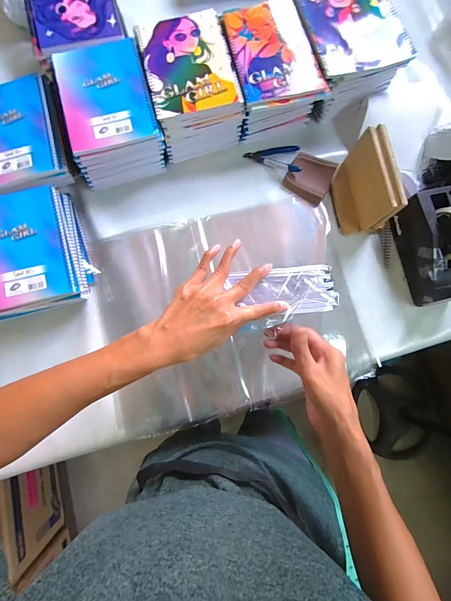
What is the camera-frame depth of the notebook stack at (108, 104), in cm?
52.9
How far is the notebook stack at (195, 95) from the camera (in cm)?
54.3
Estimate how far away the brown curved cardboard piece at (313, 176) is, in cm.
57.3
